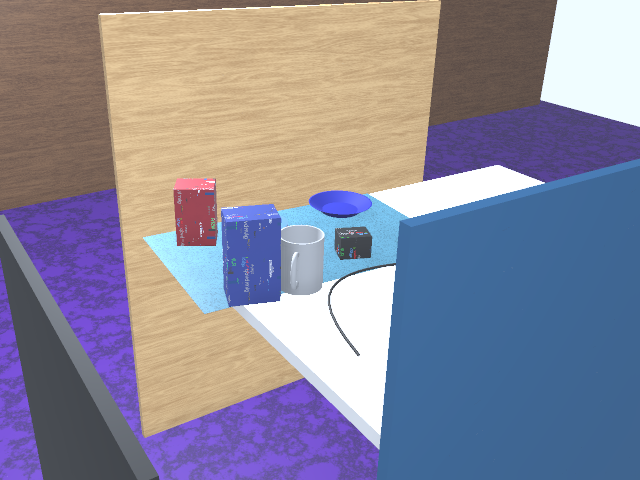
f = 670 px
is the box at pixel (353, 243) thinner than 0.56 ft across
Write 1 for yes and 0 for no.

1

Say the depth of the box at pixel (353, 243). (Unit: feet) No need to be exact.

4

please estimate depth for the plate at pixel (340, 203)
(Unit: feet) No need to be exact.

5

